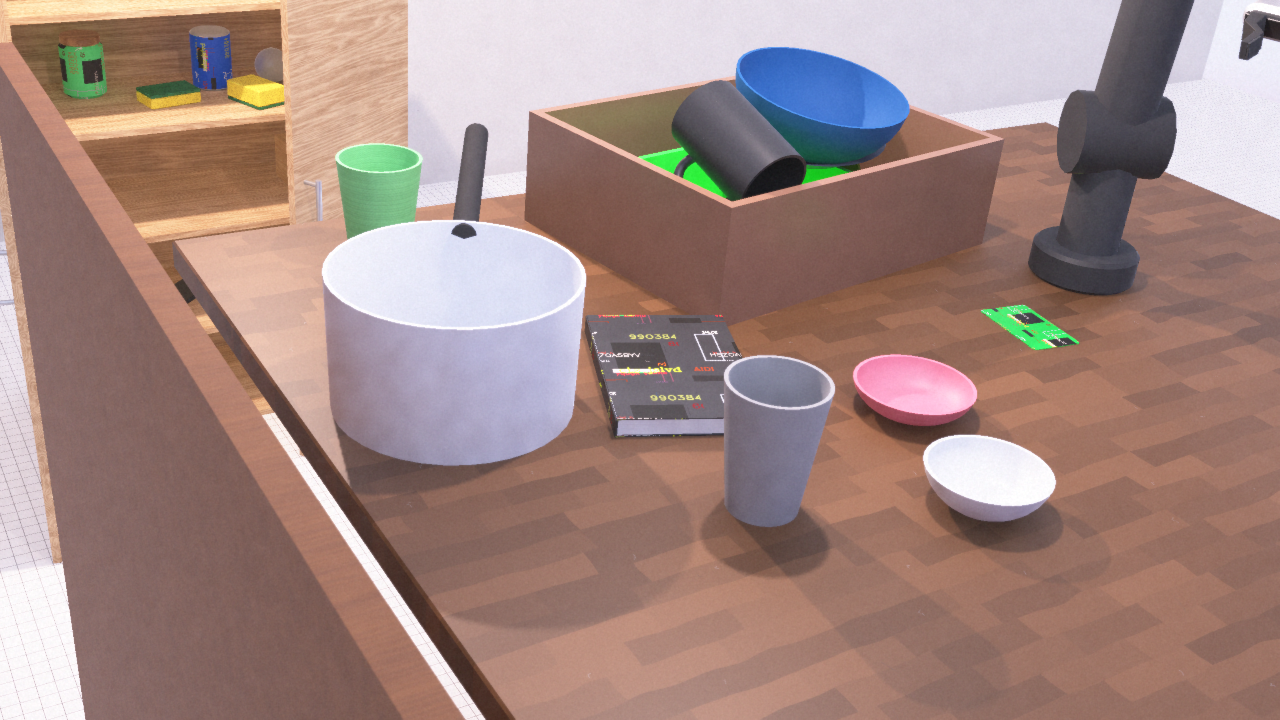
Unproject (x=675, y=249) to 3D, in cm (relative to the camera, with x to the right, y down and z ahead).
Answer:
(3.3, -10.3, 126.2)

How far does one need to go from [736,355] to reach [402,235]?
300 millimetres

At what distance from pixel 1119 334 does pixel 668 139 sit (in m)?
0.528

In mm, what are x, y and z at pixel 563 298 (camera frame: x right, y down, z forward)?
(-62, -50, 1104)

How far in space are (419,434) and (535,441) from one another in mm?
91

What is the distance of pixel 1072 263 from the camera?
54.08 inches

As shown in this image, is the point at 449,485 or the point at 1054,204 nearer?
the point at 449,485

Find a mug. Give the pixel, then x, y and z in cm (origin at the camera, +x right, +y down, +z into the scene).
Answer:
(734, 143), at (8.7, -20.0, 125.0)

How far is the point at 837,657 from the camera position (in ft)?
2.788

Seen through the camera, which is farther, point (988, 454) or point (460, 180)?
point (460, 180)

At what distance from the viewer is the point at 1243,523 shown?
3.365ft

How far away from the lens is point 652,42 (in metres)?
4.211

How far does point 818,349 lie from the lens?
1.226 metres

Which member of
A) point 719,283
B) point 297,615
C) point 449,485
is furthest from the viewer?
point 719,283

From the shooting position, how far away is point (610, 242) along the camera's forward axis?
4.380ft

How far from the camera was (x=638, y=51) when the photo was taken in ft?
13.773

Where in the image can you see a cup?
(378, 190)

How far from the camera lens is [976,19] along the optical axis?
4.928m

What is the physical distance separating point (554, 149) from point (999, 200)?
57.0cm
